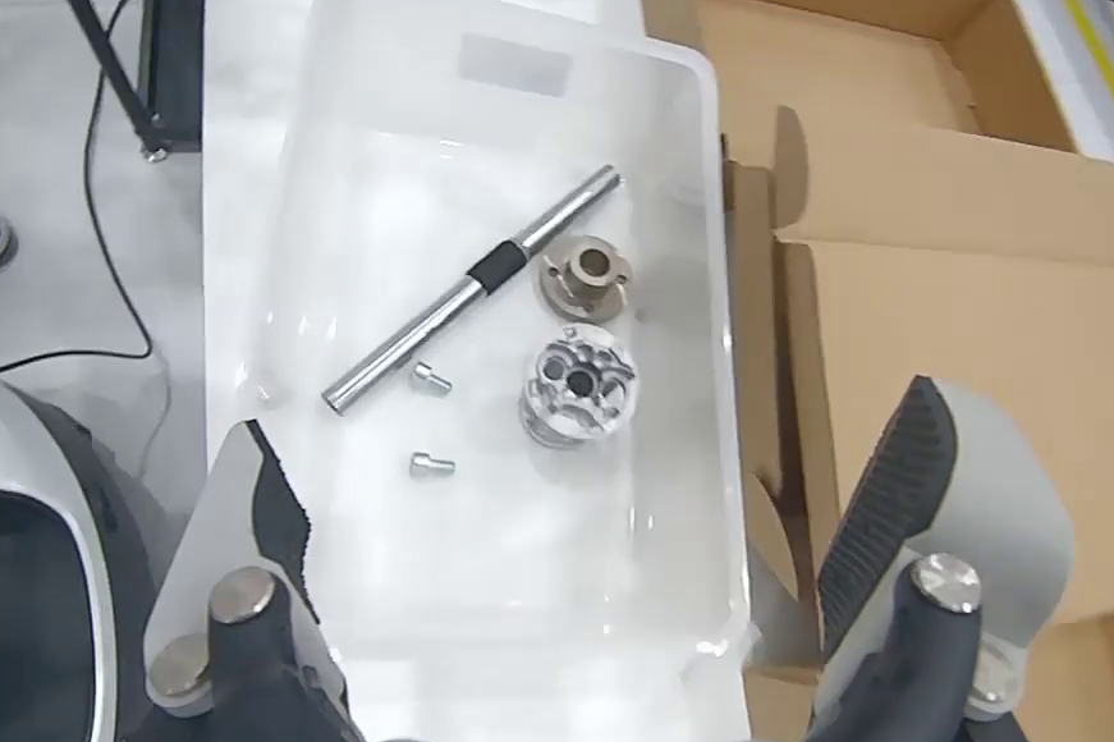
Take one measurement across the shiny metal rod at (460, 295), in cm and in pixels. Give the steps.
Physical size ≈ 21.5 cm
Edge pixels: (328, 403), (616, 170)
Apparent size = √((616 − 328)² + (403 − 170)²) = 370 px
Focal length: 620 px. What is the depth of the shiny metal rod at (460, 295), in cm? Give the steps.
Distance from the camera = focal length × physical size / apparent size = 620 × 21.5 / 370 = 36.0 cm
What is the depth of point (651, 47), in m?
0.33
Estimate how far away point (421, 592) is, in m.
0.29
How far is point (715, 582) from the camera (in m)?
0.27
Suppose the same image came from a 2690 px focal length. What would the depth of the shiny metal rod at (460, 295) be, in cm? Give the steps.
Distance from the camera = focal length × physical size / apparent size = 2690 × 21.5 / 370 = 156.3 cm
